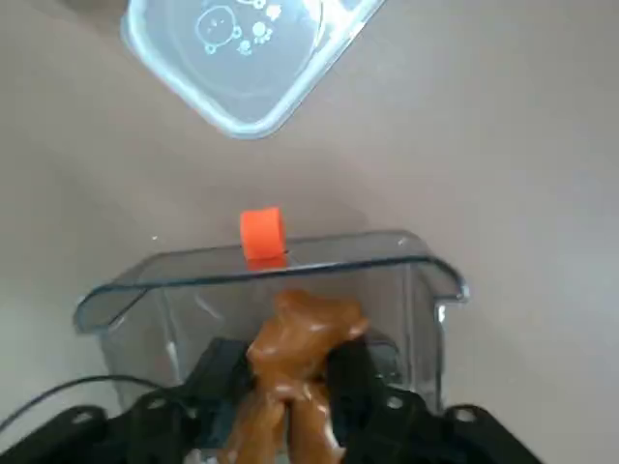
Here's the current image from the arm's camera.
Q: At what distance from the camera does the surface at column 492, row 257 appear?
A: About 26.0 cm
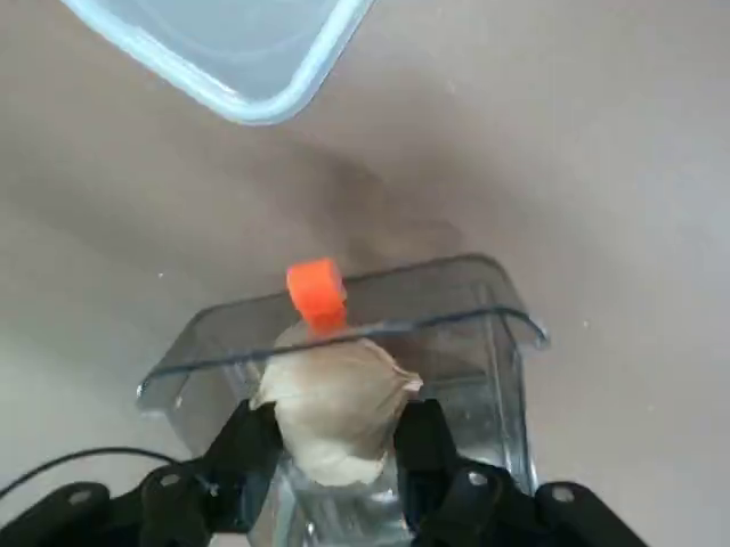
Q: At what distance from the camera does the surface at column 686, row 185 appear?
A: About 19.5 cm
